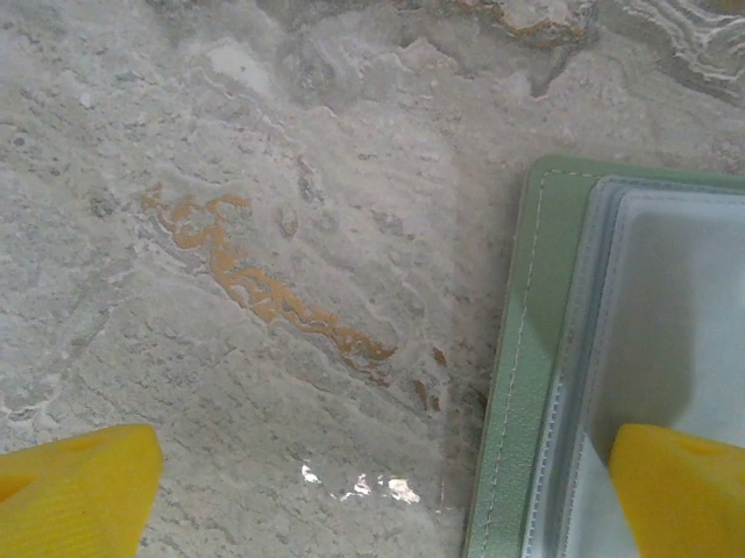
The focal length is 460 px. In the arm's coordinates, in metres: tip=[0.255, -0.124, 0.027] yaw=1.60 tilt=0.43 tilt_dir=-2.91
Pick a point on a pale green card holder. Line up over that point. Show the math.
Pale green card holder: pixel (550, 413)
Going straight down, the gripper lands at: (390, 426)
Offset right in the image ~ 0.034 m
Offset up in the image ~ 0.006 m
Image right, in the arm's axes = (cos(yaw), sin(yaw)) = (cos(1.60), sin(1.60)) = (-0.029, 1.000)
Image up, in the arm's axes = (-sin(yaw), cos(yaw)) = (-1.000, -0.029)
Move = offset right * image right + offset up * image up = 0.034 * (-0.029, 1.000) + 0.006 * (-1.000, -0.029) = (-0.007, 0.034) m
Target = tip + move = (0.255, -0.124) + (-0.007, 0.034) = (0.248, -0.090) m
Length of the move = sqrt((-0.007)**2 + 0.034**2) = 0.035 m
Lined up already (within 0.02 m)? 0.035 >= 0.02, so no
